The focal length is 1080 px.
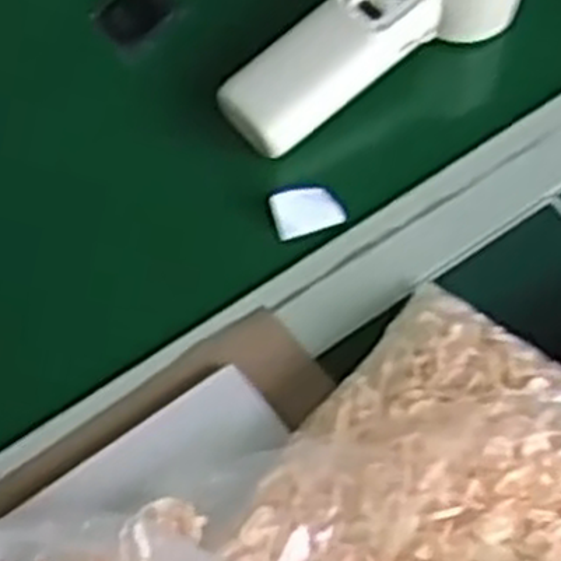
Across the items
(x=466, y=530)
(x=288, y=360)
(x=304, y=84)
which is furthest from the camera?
(x=304, y=84)

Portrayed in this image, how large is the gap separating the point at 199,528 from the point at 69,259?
21.4 centimetres

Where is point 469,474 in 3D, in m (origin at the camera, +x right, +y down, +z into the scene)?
(0.068, 0.070, 0.388)

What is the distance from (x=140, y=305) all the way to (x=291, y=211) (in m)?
0.114

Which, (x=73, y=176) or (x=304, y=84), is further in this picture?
(x=73, y=176)

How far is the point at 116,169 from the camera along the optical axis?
1.838 feet

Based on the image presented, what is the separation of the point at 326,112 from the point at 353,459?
17.8 cm

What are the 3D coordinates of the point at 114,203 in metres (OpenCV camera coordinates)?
(-0.086, -0.040, 0.560)

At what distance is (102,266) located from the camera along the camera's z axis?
1.849 ft

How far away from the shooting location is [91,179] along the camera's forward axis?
1.842 feet

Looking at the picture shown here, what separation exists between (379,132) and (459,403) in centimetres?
18.4

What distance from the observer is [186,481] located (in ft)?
1.331

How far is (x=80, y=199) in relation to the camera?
1.842ft

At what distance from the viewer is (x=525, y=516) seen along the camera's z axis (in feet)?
1.253

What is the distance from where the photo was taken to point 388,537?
38.4 cm

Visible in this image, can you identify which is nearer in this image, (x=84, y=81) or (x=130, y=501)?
(x=130, y=501)

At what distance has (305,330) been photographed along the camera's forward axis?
45.7 cm

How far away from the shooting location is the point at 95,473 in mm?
402

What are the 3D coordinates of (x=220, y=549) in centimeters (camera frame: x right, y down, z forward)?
(-2.2, 9.8, 38.7)

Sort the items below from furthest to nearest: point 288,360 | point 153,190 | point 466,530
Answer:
point 153,190, point 288,360, point 466,530

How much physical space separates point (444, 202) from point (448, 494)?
0.155 meters

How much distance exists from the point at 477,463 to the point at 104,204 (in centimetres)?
26.0

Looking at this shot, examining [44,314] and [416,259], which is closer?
[416,259]
